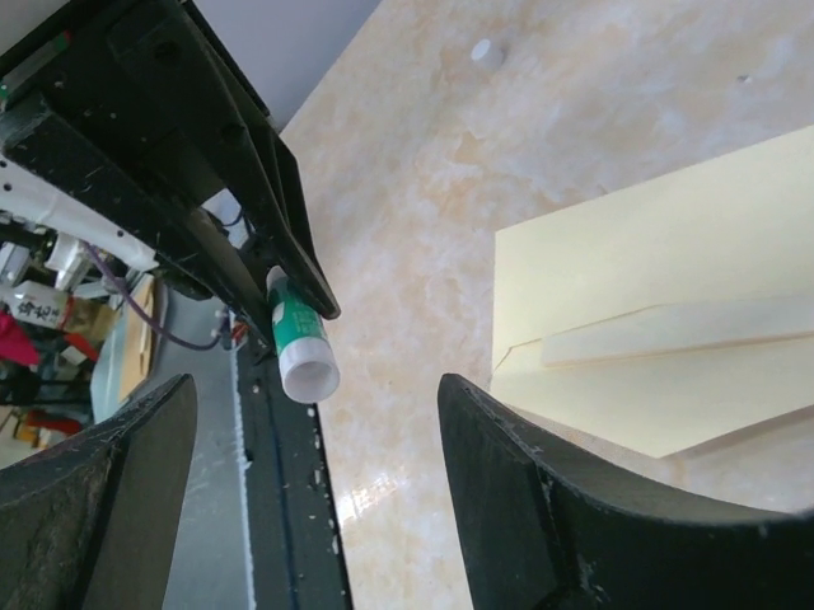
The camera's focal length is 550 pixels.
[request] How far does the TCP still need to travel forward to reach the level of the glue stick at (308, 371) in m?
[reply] I'd say 0.022 m.
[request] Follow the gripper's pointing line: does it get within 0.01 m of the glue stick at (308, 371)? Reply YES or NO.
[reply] NO
